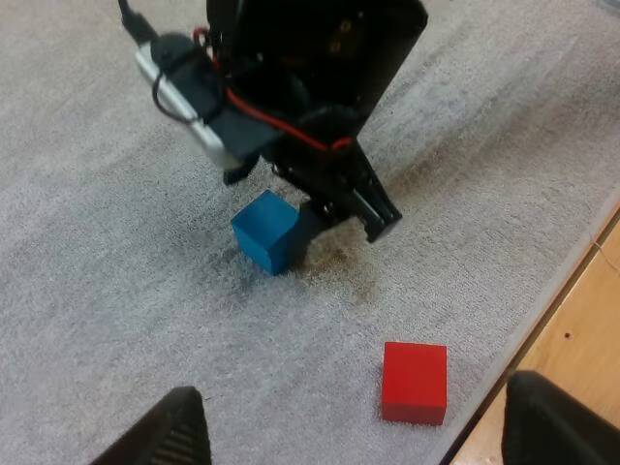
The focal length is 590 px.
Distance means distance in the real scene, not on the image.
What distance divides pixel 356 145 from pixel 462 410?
7.30 inches

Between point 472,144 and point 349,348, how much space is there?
21.0 centimetres

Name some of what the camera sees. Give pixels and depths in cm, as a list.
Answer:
- blue cube [266,231]: 41.8 cm
- red cube [415,381]: 33.4 cm

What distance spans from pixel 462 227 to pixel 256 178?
0.575 feet

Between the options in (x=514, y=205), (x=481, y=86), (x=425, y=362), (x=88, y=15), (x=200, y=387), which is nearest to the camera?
(x=425, y=362)

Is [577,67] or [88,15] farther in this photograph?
[88,15]

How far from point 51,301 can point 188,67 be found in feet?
0.81

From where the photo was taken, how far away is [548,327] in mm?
408

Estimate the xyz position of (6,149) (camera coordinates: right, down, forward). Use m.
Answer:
(-0.287, -0.085, 0.540)

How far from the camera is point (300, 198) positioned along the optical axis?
486 mm

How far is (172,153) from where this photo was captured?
523mm

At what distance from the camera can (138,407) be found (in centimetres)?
40.3

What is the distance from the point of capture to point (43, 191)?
20.08 inches

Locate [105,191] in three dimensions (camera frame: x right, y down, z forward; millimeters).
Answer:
(-185, -44, 505)

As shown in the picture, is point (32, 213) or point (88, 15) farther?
point (88, 15)

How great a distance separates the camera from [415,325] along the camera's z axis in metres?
0.42

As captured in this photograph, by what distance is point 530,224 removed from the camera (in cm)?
45.5

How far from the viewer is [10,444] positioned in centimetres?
39.6
